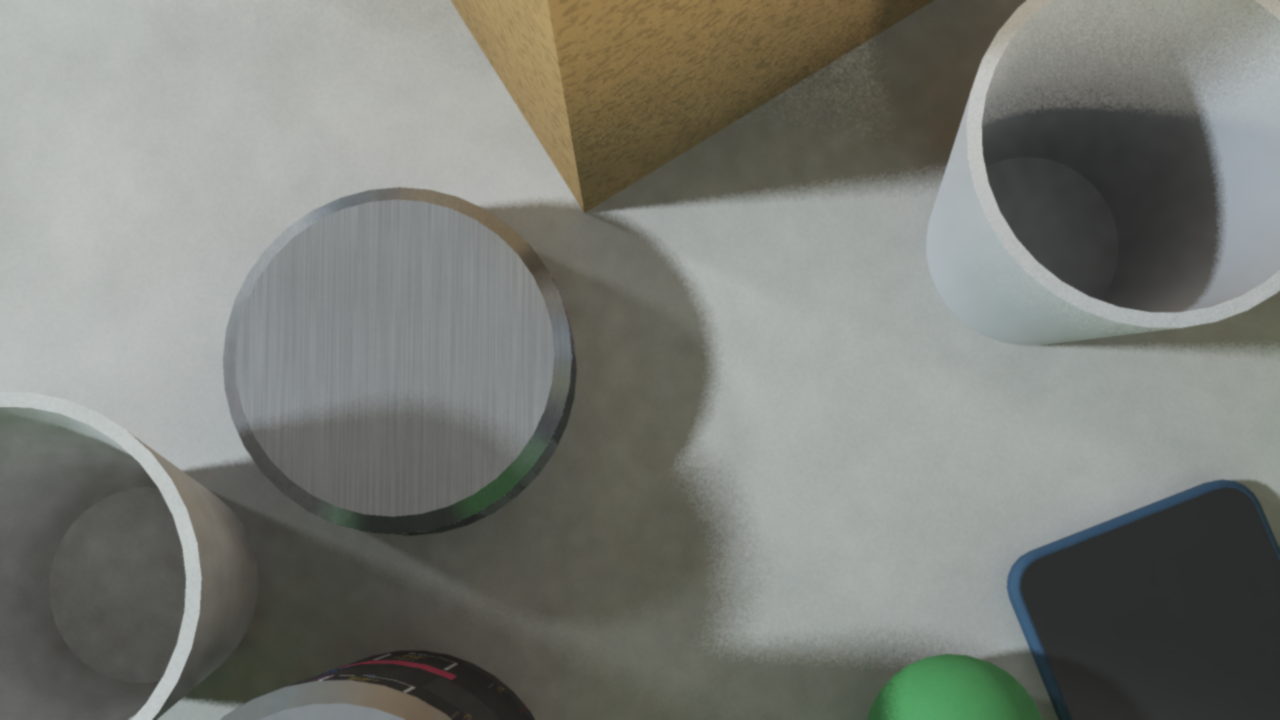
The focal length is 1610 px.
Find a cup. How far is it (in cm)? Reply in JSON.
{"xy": [1114, 171], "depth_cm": 41.0}
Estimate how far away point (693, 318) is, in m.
0.423
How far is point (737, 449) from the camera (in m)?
0.419
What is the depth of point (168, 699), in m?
0.320
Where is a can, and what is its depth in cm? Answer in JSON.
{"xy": [400, 362], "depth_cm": 38.7}
